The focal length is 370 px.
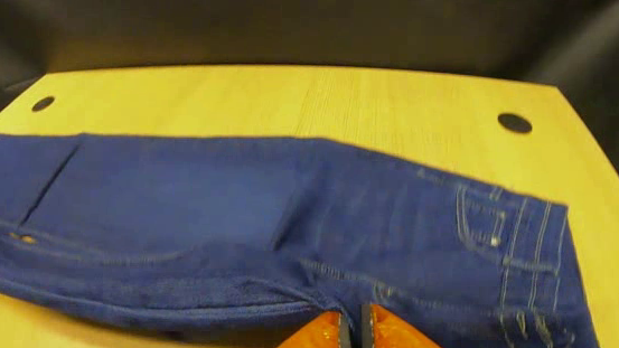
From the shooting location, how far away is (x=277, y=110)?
0.496 metres

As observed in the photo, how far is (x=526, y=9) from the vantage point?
0.447 m

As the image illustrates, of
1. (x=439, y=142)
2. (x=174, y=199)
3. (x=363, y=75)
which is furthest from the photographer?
(x=363, y=75)

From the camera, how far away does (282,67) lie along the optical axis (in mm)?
589

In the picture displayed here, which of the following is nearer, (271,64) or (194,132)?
(194,132)

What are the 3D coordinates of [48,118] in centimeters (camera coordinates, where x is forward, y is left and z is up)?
(50.8, 46.6, 10.3)

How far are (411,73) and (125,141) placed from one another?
1.530ft

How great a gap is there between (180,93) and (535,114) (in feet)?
1.873

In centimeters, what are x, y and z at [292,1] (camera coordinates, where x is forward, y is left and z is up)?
(48.4, 3.2, 29.1)

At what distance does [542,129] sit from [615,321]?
34.7 centimetres

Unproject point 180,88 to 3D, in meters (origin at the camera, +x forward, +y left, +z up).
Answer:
(0.540, 0.210, 0.151)

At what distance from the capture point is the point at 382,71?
0.582 meters

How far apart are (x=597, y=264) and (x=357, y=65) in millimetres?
489

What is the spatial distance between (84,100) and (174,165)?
12.52 inches

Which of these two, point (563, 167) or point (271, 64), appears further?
point (271, 64)

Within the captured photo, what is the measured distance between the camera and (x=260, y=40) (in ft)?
1.790

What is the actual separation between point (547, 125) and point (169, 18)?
644 mm

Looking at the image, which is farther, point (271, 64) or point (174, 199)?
point (271, 64)

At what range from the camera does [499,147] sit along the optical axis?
1.432 ft

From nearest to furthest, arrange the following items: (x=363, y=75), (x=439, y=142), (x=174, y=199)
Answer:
(x=174, y=199) < (x=439, y=142) < (x=363, y=75)

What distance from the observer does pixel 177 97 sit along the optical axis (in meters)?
0.522

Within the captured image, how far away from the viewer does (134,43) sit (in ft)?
1.816

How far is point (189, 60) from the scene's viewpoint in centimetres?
58.6
